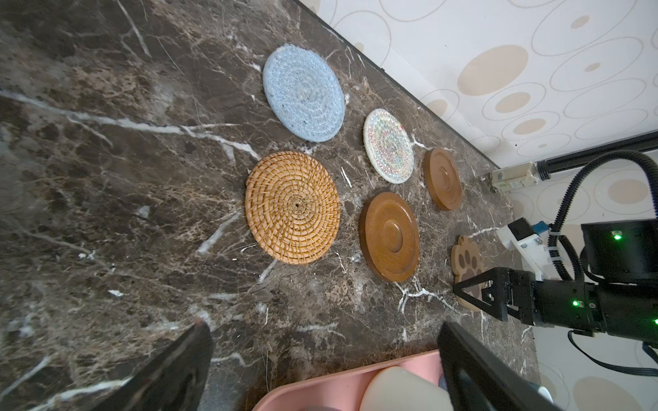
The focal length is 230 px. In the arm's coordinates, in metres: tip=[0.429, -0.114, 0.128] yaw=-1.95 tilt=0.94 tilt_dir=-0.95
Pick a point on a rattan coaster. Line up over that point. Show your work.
Rattan coaster: pixel (291, 199)
Spot straight below the gripper: (237, 309)
Gap right in the picture ≈ 0.041 m
Gap up in the picture ≈ 0.092 m
Picture right, in the arm's axes = (cos(yaw), sin(yaw)) = (cos(-1.95), sin(-1.95)) = (-0.370, -0.929)
Picture up, in the arm's axes = (-sin(yaw), cos(yaw)) = (0.929, -0.370)
Move = gap right × picture right + gap up × picture up = 0.041 × (-0.370, -0.929) + 0.092 × (0.929, -0.370) = (0.070, -0.072) m
New position = tip + move = (0.429, -0.114) + (0.070, -0.072) = (0.499, -0.186) m
Length of the move = √(0.070² + (-0.072)²) = 0.100 m
Lined up already (within 0.02 m)? 0.100 ≥ 0.02, so no
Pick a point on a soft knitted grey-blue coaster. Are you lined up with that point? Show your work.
Soft knitted grey-blue coaster: pixel (305, 96)
Spot straight below the gripper: (237, 309)
Gap right in the picture ≈ 0.051 m
Gap up in the picture ≈ 0.204 m
Picture right, in the arm's axes = (cos(yaw), sin(yaw)) = (cos(-1.95), sin(-1.95)) = (-0.370, -0.929)
Picture up, in the arm's axes = (-sin(yaw), cos(yaw)) = (0.929, -0.370)
Move = gap right × picture right + gap up × picture up = 0.051 × (-0.370, -0.929) + 0.204 × (0.929, -0.370) = (0.171, -0.123) m
New position = tip + move = (0.429, -0.114) + (0.171, -0.123) = (0.600, -0.237) m
Length of the move = √(0.171² + (-0.123)²) = 0.211 m
Lined up (within 0.02 m)? 0.211 ≥ 0.02, so no
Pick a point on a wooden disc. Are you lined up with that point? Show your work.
Wooden disc: pixel (389, 237)
Spot straight below the gripper: (237, 309)
Gap right in the picture ≈ 0.186 m
Gap up in the picture ≈ 0.068 m
Picture right, in the arm's axes = (cos(yaw), sin(yaw)) = (cos(-1.95), sin(-1.95)) = (-0.370, -0.929)
Picture up, in the arm's axes = (-sin(yaw), cos(yaw)) = (0.929, -0.370)
Move = gap right × picture right + gap up × picture up = 0.186 × (-0.370, -0.929) + 0.068 × (0.929, -0.370) = (-0.006, -0.198) m
New position = tip + move = (0.429, -0.114) + (-0.006, -0.198) = (0.423, -0.312) m
Length of the move = √((-0.006)² + (-0.198)²) = 0.198 m
Lined up (within 0.02 m)? 0.198 ≥ 0.02, so no
